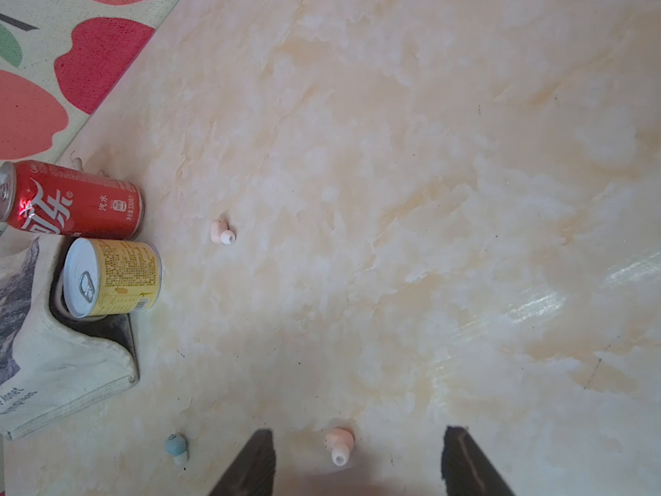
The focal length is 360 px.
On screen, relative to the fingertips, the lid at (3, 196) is higher.
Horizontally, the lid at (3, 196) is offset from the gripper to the left.
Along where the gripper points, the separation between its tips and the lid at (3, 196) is 10.0 in.
